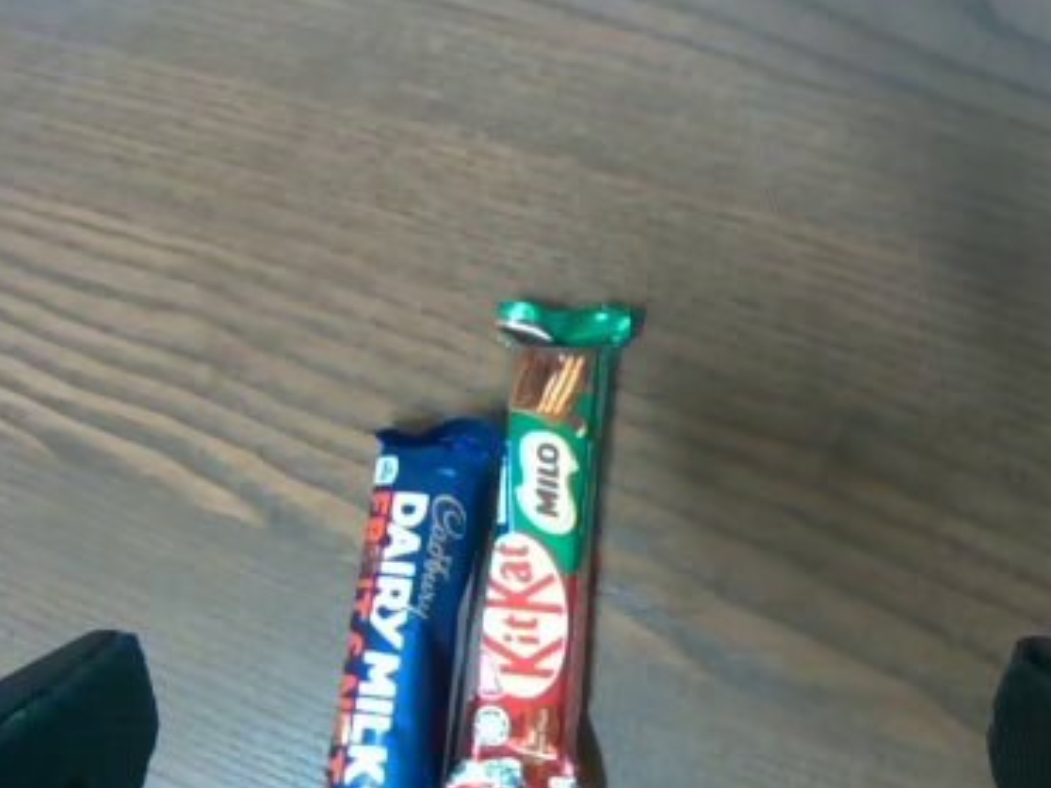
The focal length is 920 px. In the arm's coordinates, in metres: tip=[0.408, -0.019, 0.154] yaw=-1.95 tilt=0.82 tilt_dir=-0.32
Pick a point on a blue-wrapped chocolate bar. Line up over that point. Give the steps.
Blue-wrapped chocolate bar: at (439, 461)
Going straight down, the gripper lands at: (594, 698)
Error right in the image ≈ -0.042 m
Error up in the image ≈ 0.061 m
Image right, in the arm's axes = (cos(yaw), sin(yaw)) = (cos(-1.95), sin(-1.95)) = (-0.370, -0.929)
Image up, in the arm's axes = (-sin(yaw), cos(yaw)) = (0.929, -0.370)
Move = error right × image right + error up × image up = -0.042 × (-0.370, -0.929) + 0.061 × (0.929, -0.370) = (0.072, 0.016) m
New position = tip + move = (0.408, -0.019) + (0.072, 0.016) = (0.480, -0.003) m
Distance to move = √(0.072² + 0.016²) = 0.074 m
Already lined up (within 0.02 m)? 0.074 ≥ 0.02, so no
